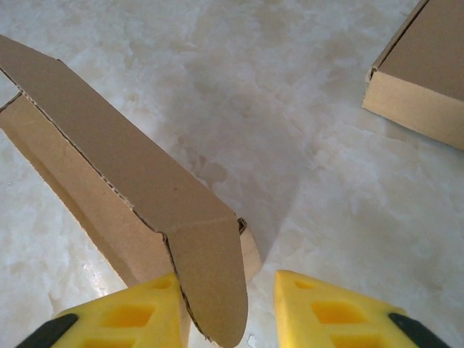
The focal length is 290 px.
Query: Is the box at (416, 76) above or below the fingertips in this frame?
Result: Above.
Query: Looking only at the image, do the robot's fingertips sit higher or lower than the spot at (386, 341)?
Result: Higher.
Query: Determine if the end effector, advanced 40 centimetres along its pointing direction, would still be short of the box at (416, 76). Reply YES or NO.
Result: NO.
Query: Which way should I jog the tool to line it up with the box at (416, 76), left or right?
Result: Right.
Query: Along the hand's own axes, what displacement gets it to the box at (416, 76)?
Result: Right 16.2 centimetres, up 4.4 centimetres and forward 19.3 centimetres.
